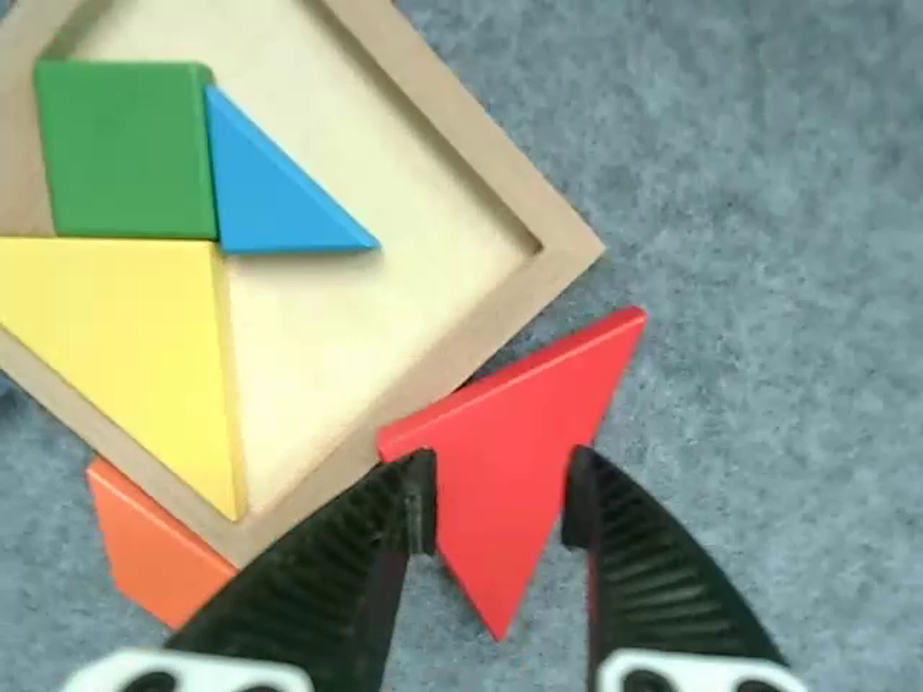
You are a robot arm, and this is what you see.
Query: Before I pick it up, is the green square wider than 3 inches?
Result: No.
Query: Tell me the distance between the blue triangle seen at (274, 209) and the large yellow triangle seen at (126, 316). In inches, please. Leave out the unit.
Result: 1.7
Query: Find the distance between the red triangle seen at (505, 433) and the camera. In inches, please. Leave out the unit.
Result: 5.8
